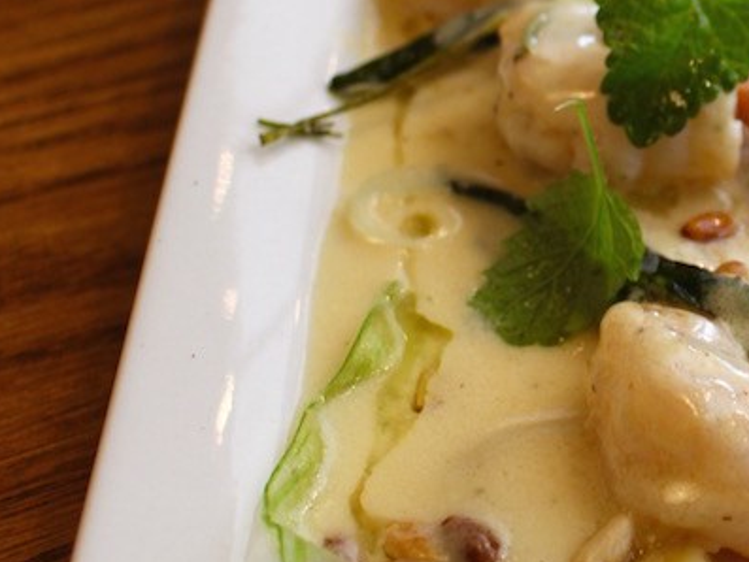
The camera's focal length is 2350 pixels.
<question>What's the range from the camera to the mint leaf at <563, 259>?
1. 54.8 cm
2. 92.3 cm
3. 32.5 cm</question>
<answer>3</answer>
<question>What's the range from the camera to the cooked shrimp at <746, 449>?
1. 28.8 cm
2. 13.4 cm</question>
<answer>1</answer>
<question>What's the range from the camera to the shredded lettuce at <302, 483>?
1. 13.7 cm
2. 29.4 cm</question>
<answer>2</answer>
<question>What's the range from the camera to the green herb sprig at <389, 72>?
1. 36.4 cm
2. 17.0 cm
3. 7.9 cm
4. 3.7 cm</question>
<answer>1</answer>
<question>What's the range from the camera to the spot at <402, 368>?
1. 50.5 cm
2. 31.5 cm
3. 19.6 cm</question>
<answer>2</answer>
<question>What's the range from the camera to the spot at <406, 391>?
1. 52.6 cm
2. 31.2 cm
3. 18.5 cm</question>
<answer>2</answer>
